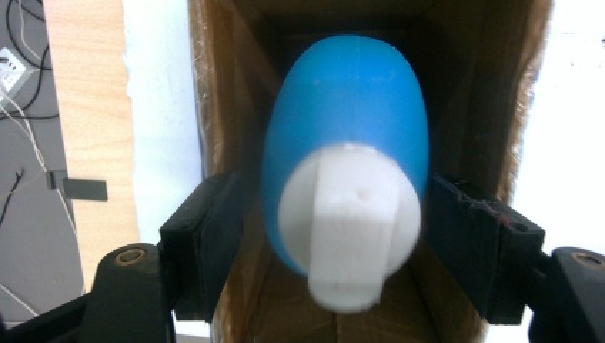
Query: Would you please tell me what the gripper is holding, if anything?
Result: The gripper does not appear to be holding anything, as its fingers are spread apart.
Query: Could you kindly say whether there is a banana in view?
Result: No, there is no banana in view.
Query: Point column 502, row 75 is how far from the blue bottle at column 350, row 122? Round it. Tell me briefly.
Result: Looks like 6 centimetres.
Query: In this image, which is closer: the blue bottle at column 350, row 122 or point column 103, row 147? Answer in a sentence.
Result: The blue bottle at column 350, row 122 is the nearer one.
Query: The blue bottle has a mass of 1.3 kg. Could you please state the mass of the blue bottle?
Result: 1.3 kg
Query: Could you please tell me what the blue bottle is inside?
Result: The blue bottle is inside a cardboard box.
